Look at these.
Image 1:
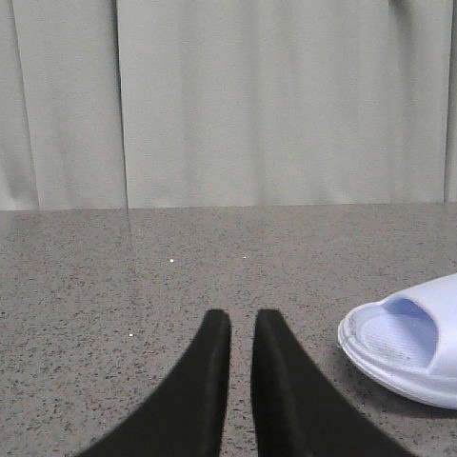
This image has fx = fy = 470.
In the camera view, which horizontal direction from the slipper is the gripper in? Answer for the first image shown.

left

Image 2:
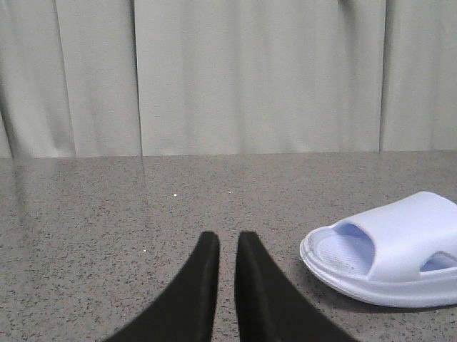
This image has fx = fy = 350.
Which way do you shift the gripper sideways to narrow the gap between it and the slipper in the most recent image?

right

